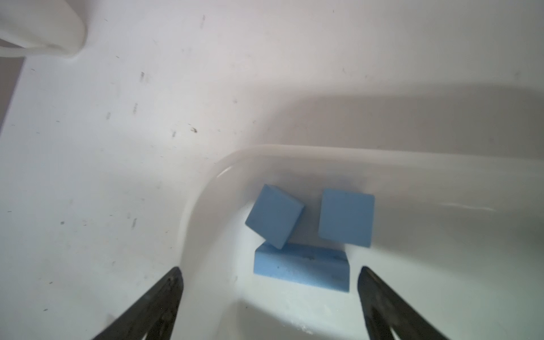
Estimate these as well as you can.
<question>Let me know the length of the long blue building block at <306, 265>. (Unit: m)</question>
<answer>~0.059 m.</answer>
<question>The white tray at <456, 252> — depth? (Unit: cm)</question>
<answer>~12.3 cm.</answer>
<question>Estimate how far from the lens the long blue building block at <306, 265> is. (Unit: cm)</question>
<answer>~11.9 cm.</answer>
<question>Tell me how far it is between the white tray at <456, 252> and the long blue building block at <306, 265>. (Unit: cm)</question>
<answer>~9.8 cm.</answer>
